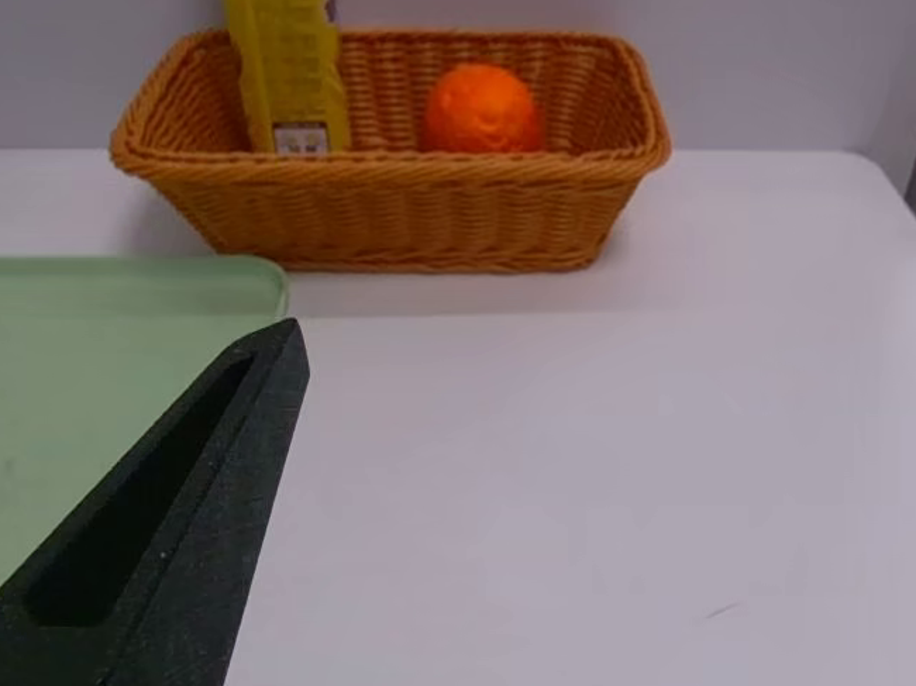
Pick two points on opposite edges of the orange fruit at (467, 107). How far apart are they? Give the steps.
Actual size ~ 6.3 cm
Edge pixels: (427, 107), (536, 107)
Size in the image = 536 - 427 = 109 px
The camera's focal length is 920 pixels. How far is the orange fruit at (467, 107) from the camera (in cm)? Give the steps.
Depth = focal length * actual size / size in the image = 920 * 6.3 / 109 = 53.2 cm
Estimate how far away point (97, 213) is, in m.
0.551
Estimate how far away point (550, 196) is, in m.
0.483
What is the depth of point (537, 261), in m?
0.528
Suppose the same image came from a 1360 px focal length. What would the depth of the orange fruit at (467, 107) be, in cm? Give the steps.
Depth = focal length * actual size / size in the image = 1360 * 6.3 / 109 = 78.6 cm
